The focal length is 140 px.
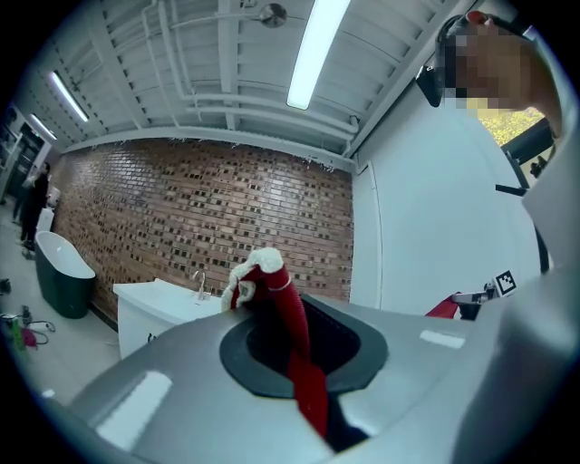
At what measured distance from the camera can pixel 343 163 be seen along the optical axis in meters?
1.704

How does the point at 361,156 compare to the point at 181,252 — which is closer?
the point at 181,252

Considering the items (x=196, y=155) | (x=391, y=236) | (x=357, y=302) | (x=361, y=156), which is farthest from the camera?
(x=361, y=156)

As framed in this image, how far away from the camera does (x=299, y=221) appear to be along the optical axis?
1342 mm

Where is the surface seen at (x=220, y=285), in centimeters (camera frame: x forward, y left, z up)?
(104.3, 62.0, -46.5)

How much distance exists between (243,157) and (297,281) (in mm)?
1438

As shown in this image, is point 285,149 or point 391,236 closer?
point 391,236

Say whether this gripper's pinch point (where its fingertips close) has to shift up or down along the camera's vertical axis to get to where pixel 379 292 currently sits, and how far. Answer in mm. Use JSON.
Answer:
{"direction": "down", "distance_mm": 419}

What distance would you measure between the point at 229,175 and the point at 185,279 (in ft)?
3.586

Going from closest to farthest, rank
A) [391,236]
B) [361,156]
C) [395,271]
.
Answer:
[395,271] → [391,236] → [361,156]

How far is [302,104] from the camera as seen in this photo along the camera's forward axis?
946mm

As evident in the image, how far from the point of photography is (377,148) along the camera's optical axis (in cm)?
121.0

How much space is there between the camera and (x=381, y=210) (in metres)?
1.083

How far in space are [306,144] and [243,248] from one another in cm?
164.6

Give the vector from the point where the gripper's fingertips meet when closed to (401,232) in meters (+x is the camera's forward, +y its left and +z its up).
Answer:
(0.743, -0.780, 0.040)

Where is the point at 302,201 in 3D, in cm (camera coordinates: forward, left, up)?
(140.4, -9.2, 30.3)

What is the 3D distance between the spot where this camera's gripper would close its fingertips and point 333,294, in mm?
1322

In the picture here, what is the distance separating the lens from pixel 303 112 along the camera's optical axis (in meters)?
1.122

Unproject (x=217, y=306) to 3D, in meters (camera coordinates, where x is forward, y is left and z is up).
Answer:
(0.917, 0.594, -0.601)

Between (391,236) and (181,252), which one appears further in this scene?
(181,252)

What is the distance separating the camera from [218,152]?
133.6 centimetres

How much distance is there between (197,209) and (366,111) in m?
2.127

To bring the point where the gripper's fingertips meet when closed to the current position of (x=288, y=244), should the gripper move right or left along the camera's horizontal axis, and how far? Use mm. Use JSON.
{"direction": "left", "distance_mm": 52}

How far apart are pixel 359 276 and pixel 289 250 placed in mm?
719

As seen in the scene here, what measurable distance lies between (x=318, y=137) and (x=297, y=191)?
0.969 meters

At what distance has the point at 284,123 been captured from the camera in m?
1.540

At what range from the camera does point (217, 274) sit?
1.057m
